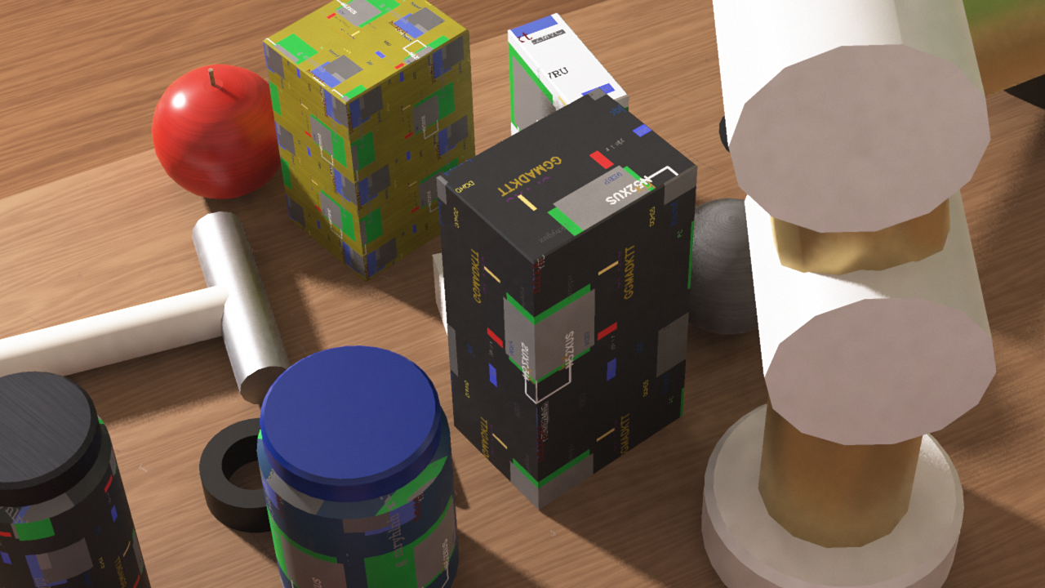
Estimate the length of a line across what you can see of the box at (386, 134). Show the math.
Real span ≈ 9.9 cm
Edge pixels: (279, 151), (473, 122)
Apparent span = sqrt((473 - 279)^2 + (151 - 122)^2) = 196 px
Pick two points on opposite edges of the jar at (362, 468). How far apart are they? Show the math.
Real span ≈ 7.9 cm
Edge pixels: (261, 477), (452, 462)
Apparent span = sqrt((452 - 261)^2 + (477 - 462)^2) = 192 px
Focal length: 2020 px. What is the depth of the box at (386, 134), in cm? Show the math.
Depth = focal length * real span / apparent span = 2020 * 9.9 / 196 = 102.0 cm
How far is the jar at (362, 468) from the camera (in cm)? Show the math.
Depth = focal length * real span / apparent span = 2020 * 7.9 / 192 = 83.1 cm
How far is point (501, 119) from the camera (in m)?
1.115
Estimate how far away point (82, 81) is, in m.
2.309
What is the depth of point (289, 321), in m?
1.017
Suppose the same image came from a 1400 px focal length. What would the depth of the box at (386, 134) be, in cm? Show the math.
Depth = focal length * real span / apparent span = 1400 * 9.9 / 196 = 70.7 cm
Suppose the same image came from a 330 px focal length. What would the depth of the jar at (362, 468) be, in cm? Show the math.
Depth = focal length * real span / apparent span = 330 * 7.9 / 192 = 13.6 cm
